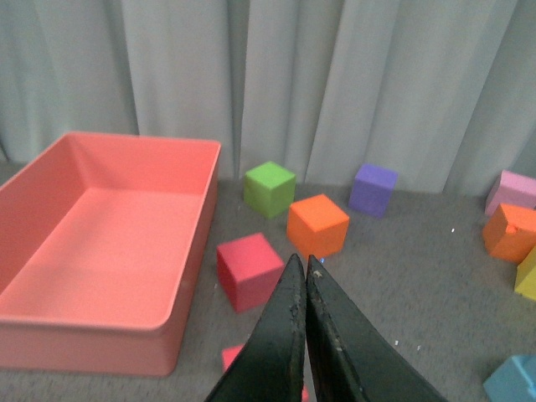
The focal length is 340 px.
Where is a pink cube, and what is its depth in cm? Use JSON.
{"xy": [249, 265], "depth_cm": 38.3}
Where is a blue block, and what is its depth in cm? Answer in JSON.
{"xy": [511, 384], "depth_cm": 31.1}
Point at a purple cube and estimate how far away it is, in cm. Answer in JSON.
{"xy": [374, 182], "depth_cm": 54.6}
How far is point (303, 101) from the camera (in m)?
0.570
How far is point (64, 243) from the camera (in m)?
0.479
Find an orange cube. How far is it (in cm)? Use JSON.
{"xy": [316, 225], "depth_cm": 45.1}
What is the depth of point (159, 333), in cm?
27.4
